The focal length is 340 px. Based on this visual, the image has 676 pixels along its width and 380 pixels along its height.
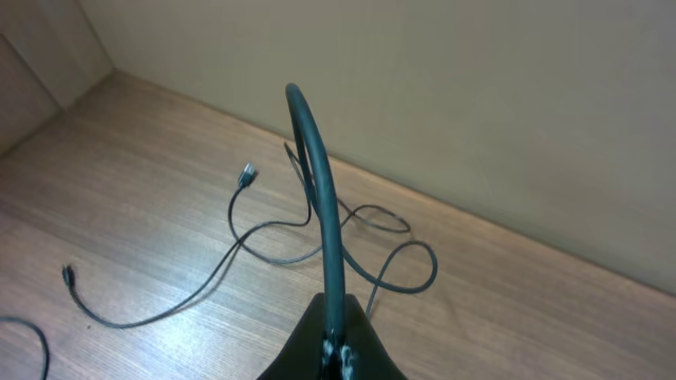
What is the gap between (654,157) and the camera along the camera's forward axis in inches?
12.79

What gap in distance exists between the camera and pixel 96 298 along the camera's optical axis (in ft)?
1.29

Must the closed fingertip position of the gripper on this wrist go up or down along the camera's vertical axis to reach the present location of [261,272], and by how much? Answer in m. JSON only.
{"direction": "down", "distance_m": 0.067}

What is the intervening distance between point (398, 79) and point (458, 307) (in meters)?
0.28

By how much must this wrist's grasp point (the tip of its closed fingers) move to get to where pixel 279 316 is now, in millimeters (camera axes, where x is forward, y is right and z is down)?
(302, -68, 112)

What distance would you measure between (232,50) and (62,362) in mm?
403

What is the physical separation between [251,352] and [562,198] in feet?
1.32

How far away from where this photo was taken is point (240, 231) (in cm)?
45.0

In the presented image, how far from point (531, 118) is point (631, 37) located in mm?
100

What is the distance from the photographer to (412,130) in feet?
1.39

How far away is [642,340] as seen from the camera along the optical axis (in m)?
0.41

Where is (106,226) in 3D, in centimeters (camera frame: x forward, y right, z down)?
(44.1, -30.2, 4.6)

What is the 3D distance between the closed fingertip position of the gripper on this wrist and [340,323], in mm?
21

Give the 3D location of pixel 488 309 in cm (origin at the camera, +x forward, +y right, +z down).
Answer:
(41.7, 18.3, 14.6)

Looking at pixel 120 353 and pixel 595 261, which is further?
pixel 595 261

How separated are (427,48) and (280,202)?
0.27 metres

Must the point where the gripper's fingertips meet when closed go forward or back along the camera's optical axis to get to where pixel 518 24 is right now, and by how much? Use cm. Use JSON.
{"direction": "forward", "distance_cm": 18.9}

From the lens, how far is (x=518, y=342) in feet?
1.31

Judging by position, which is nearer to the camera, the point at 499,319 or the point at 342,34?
the point at 342,34

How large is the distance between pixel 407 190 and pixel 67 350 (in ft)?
1.48

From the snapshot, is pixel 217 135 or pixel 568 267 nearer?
pixel 568 267

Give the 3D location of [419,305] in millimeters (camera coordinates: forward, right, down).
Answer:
(414, 98, 139)

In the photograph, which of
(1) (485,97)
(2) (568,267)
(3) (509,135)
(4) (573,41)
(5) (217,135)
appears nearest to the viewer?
(4) (573,41)

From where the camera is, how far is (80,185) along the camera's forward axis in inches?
18.51

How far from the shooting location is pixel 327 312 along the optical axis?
0.252 feet

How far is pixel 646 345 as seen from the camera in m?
0.41

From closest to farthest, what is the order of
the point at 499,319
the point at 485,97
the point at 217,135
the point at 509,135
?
the point at 485,97, the point at 509,135, the point at 499,319, the point at 217,135
